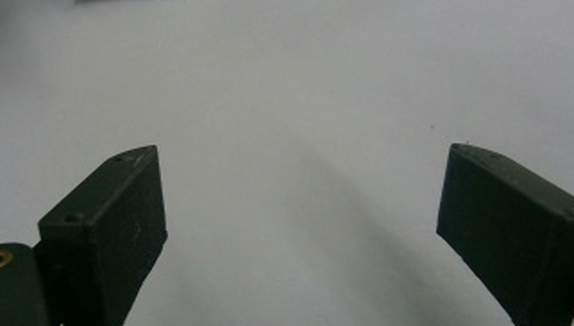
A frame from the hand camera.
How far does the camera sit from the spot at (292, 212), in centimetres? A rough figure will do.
About 16 cm.
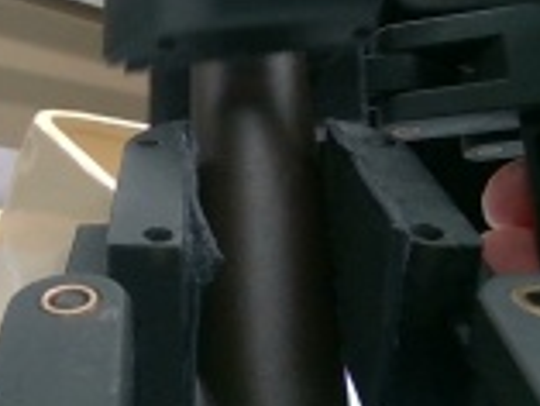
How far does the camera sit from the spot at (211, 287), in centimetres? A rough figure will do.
About 9 cm.
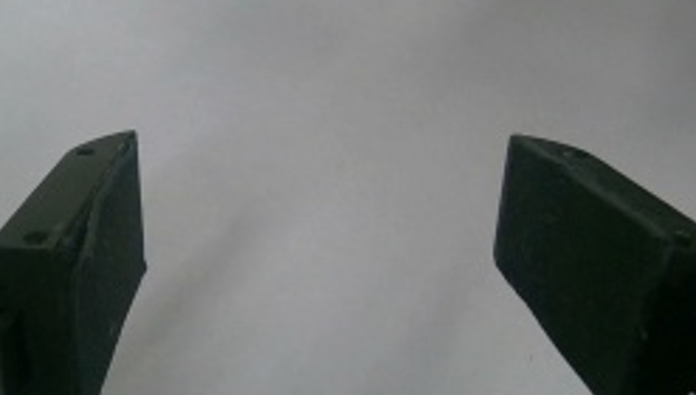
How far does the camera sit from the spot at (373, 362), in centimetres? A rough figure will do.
About 16 cm.
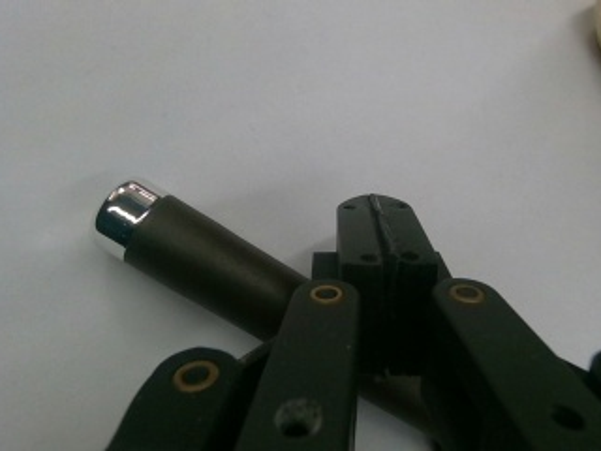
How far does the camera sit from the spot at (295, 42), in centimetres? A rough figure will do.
About 14 cm.
